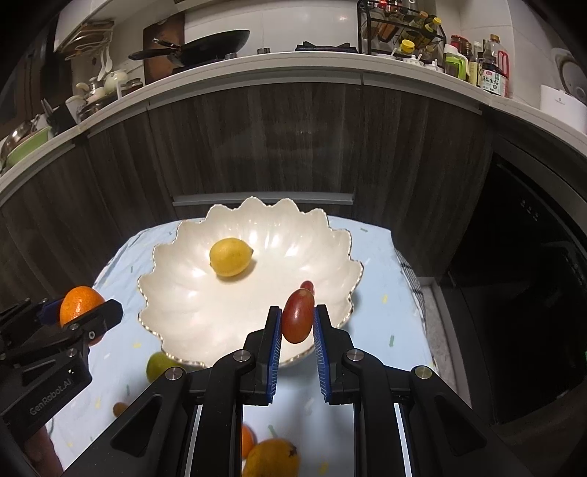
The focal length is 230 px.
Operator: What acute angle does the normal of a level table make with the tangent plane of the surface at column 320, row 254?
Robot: 44°
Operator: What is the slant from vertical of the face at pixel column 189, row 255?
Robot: 34°
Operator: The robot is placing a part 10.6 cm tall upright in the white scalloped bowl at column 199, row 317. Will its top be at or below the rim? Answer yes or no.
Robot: No
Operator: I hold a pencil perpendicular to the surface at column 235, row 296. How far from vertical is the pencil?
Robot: 4°
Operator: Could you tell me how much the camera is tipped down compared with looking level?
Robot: 39°
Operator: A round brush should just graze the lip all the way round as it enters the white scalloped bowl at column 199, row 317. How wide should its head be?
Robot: 26.5 cm
